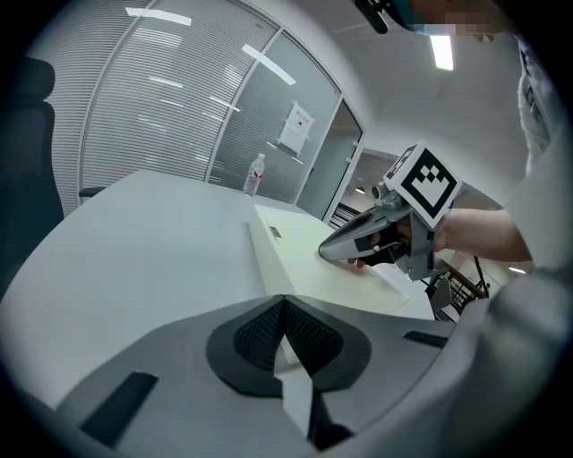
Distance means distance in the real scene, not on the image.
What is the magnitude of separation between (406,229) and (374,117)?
299.0 cm

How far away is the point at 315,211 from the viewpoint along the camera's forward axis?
2.455 m

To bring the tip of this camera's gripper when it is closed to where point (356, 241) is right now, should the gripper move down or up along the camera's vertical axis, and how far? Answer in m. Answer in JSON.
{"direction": "up", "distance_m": 0.039}

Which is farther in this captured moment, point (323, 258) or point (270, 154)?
point (270, 154)

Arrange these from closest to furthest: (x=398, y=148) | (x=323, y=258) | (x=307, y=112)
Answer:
1. (x=323, y=258)
2. (x=307, y=112)
3. (x=398, y=148)

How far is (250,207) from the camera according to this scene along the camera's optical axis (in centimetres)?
50.5

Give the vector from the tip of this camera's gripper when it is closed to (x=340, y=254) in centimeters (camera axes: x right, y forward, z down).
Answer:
(6.8, 6.1, -2.1)

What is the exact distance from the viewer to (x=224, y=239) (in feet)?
0.763

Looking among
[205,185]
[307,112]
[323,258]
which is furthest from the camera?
[307,112]

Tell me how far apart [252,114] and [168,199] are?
3.639ft

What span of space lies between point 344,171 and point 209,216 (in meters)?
2.393

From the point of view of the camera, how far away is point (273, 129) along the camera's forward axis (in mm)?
1088

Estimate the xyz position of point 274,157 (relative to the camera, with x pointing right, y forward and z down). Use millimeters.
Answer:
(-95, 1257, -727)

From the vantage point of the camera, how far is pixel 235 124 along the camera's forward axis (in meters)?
0.897

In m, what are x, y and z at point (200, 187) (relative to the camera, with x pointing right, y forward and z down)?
(-0.337, 0.487, -0.175)

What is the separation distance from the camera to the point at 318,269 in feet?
0.514

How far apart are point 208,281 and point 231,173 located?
1.175m

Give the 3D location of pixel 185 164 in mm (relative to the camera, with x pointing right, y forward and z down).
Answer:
(-738, 829, -500)

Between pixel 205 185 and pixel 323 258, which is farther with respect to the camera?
pixel 205 185

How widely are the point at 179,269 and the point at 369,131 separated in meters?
2.970

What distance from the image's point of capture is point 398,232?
0.441 feet

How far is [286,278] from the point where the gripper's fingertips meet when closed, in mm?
25

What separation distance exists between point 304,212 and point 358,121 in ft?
6.607

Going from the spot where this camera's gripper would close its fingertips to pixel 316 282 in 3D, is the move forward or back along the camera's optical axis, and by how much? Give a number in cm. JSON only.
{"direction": "forward", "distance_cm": 2.8}

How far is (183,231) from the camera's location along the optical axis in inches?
7.74

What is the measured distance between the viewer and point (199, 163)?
88.6cm
